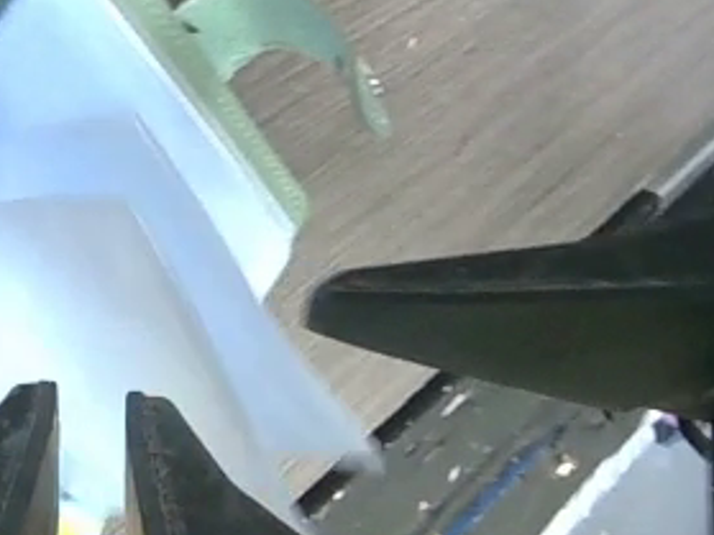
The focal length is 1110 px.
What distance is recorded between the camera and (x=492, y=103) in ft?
1.041

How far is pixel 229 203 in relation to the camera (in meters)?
0.225

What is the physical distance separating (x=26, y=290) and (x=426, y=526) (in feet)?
0.694

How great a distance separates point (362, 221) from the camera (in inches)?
11.09

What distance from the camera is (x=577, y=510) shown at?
470mm

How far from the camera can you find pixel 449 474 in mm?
369

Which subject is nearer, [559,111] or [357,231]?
[357,231]

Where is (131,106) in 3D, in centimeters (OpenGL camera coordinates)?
(-4.0, 2.9, -19.5)

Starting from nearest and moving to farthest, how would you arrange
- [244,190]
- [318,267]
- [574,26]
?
[244,190] → [318,267] → [574,26]

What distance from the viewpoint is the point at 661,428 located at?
20.58 inches

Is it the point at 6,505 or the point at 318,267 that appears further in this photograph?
the point at 318,267

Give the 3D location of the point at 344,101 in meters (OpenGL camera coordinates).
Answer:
(-0.004, 0.038, -0.260)

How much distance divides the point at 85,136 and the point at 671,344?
0.321 ft

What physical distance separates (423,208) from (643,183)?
0.490 ft

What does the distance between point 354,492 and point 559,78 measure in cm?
13.5

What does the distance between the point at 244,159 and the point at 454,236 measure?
0.357ft

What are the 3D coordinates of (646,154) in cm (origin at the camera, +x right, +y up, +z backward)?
(9.7, 3.9, -41.8)

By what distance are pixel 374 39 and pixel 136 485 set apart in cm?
17.6

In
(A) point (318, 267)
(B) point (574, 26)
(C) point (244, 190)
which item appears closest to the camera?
(C) point (244, 190)

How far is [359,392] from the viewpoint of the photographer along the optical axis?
0.308 m

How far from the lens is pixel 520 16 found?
1.033 ft

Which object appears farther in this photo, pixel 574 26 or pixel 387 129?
pixel 574 26

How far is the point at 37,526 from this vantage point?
4.27 inches
